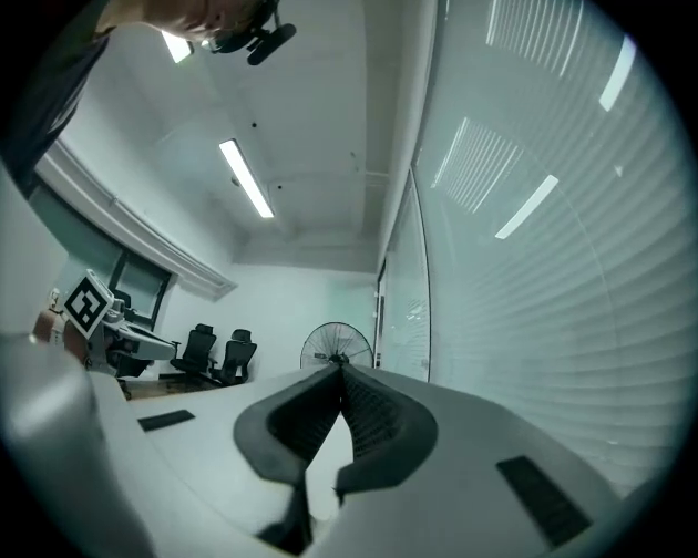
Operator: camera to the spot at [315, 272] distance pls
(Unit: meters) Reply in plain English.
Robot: Seen from the camera, the spot at [315, 272] lies at a depth of 3.061 meters.
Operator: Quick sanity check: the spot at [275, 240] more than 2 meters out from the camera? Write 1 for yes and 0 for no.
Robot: 1
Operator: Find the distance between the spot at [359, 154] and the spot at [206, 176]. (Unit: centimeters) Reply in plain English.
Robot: Measured in 3D, the distance from the spot at [359, 154] to the spot at [206, 176] is 260.9 centimeters.
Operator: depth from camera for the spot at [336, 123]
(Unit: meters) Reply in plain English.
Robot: The spot at [336, 123] is at a depth of 1.576 meters.
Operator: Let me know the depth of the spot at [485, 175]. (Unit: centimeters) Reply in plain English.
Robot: From where the picture was taken, the spot at [485, 175] is about 31.7 centimeters away.
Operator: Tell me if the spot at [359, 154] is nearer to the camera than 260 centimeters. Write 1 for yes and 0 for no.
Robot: 1
